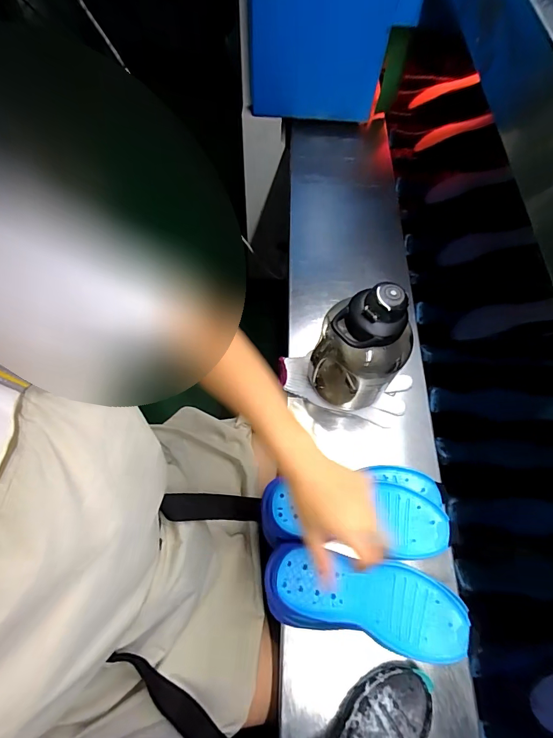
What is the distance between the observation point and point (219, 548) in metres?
0.541

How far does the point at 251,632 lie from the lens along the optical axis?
520mm

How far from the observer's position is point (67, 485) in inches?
8.50

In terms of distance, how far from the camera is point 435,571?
0.533 meters

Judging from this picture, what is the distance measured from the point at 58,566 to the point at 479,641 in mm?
579

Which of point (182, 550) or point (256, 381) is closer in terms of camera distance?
point (256, 381)

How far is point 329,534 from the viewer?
0.342 m

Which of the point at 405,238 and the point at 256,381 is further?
the point at 405,238

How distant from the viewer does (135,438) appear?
0.984ft

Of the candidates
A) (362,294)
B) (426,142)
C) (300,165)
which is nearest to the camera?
(362,294)

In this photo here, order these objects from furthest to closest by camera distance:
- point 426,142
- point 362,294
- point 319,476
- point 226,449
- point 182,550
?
point 426,142 > point 226,449 > point 362,294 > point 182,550 > point 319,476

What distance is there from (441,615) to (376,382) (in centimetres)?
29.9

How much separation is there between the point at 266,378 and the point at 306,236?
58.2cm

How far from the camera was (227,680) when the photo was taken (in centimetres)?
48.0

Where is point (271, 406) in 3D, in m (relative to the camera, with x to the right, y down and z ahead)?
(-0.005, 0.035, 0.369)

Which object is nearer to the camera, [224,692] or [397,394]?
[224,692]

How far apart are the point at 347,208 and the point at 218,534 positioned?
0.756m

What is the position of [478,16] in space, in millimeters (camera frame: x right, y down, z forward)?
(289, -504, 557)

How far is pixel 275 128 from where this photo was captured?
1004 mm

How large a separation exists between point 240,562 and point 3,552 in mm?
421

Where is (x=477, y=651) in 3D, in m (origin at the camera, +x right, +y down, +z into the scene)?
(0.274, 0.385, 0.530)

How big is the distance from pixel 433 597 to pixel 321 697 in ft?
0.910

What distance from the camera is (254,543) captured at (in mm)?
578
